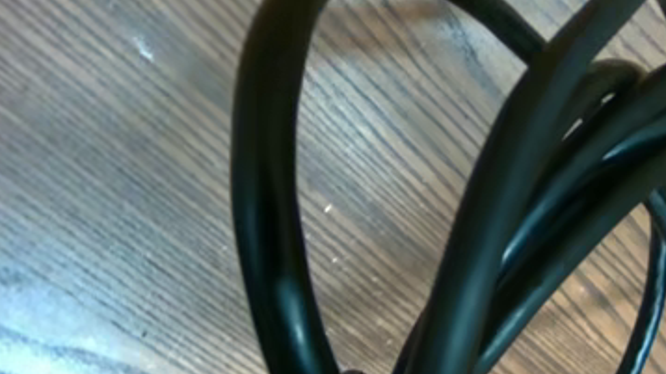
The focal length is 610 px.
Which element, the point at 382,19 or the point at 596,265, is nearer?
the point at 382,19

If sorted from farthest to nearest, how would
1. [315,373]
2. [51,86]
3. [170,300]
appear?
[170,300], [51,86], [315,373]

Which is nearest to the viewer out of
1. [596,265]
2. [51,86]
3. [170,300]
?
[51,86]

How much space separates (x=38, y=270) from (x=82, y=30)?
79 mm

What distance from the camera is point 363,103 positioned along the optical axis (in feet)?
0.680

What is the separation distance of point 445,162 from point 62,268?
0.438ft

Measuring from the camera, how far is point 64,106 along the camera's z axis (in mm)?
196

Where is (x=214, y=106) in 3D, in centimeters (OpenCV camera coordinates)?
(-3.7, -2.6, 20.2)

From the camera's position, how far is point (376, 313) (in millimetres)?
229

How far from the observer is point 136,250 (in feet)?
0.691

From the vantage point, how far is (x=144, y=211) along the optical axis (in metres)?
0.207

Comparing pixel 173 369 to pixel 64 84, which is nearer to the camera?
pixel 64 84

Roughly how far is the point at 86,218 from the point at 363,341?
4.17 inches

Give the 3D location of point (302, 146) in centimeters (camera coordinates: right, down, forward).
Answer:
(-1.0, -1.4, 20.9)

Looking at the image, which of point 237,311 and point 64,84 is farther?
point 237,311

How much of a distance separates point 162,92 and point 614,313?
7.78 inches

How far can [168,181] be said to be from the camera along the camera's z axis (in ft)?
0.676

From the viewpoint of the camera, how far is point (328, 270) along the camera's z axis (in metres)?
0.222

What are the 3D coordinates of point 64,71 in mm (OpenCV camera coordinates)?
(-80, -35, 193)

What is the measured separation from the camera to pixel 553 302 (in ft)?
0.782

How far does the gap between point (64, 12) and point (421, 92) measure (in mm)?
113

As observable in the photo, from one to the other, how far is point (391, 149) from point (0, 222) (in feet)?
0.416

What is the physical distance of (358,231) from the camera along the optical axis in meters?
0.219
